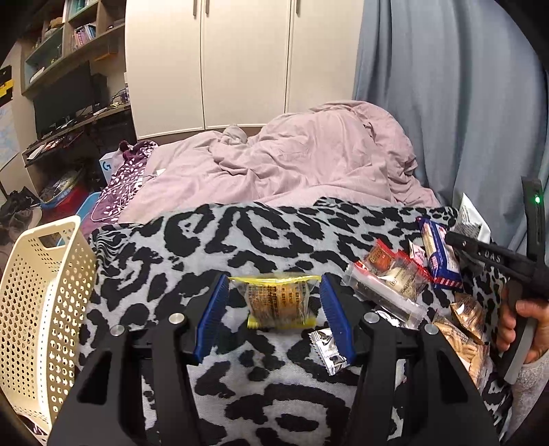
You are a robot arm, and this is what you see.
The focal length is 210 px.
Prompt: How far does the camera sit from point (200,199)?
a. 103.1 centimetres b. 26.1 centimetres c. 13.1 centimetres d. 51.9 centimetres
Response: d

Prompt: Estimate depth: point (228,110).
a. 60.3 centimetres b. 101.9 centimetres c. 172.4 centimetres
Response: b

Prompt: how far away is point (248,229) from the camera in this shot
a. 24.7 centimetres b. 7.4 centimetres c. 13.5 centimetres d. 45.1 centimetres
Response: a

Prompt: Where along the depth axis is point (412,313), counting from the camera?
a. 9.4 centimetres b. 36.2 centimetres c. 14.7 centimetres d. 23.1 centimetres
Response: c

